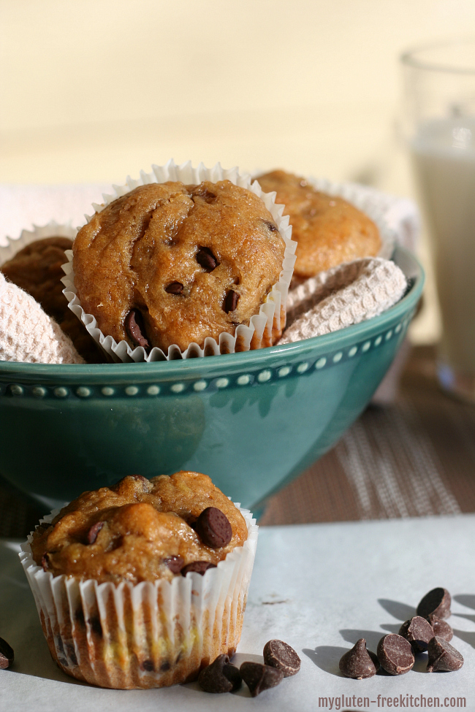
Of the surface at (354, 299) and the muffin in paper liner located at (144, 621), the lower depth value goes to the muffin in paper liner located at (144, 621).
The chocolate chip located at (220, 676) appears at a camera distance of 0.289 meters.
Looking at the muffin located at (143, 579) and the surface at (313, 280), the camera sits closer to the muffin located at (143, 579).
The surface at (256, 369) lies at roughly 0.317 meters from the camera.
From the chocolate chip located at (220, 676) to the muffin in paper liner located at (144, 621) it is 0.029 meters.
